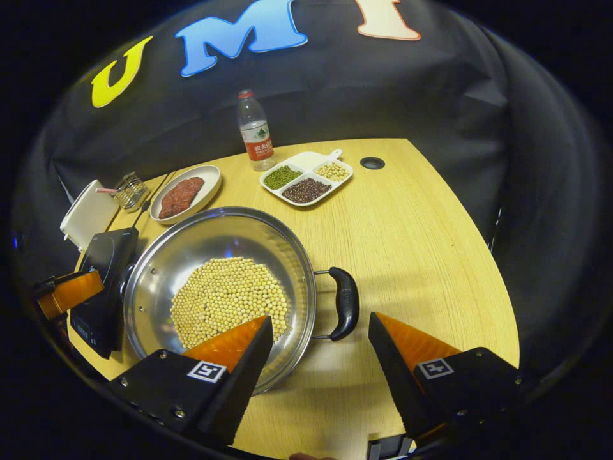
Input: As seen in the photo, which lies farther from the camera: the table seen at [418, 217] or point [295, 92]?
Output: Point [295, 92]
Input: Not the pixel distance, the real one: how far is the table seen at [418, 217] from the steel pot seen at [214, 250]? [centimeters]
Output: 32.6 centimeters
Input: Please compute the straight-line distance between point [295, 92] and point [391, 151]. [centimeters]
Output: 29.4 centimeters
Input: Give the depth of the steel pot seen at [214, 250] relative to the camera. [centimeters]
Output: 28.6 centimeters
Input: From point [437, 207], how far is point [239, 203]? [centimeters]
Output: 37.7 centimeters
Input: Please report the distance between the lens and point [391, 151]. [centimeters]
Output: 44.4 centimeters
